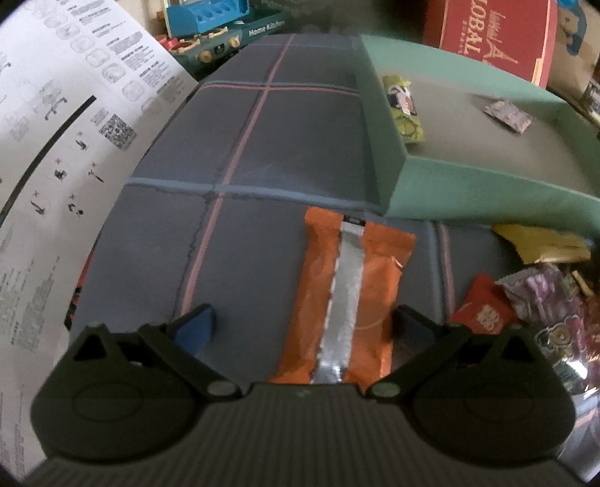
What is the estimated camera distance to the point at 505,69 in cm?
43.1

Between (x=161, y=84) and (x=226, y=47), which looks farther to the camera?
(x=226, y=47)

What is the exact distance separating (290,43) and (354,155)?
31.7 cm

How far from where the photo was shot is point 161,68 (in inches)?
14.92

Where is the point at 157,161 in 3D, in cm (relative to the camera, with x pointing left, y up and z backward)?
(13.2, 7.1, -22.2)

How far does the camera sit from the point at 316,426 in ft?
0.159

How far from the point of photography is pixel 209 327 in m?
0.133

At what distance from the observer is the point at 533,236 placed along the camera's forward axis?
161 millimetres

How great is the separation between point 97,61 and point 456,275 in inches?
19.96

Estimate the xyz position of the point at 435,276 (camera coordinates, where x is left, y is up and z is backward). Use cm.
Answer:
(-8.8, -2.5, -16.8)

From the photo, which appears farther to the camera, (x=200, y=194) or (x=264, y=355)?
(x=200, y=194)

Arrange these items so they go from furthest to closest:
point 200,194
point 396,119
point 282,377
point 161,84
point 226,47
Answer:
point 226,47
point 161,84
point 396,119
point 200,194
point 282,377

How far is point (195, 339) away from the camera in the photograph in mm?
113

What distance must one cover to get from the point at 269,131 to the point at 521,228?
0.235 metres

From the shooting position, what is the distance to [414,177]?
15.7cm

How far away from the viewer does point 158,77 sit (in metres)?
0.370

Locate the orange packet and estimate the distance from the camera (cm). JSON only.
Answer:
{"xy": [349, 296], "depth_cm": 12.8}

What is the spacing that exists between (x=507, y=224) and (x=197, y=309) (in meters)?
0.234

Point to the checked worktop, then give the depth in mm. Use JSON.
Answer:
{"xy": [263, 157], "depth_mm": 222}
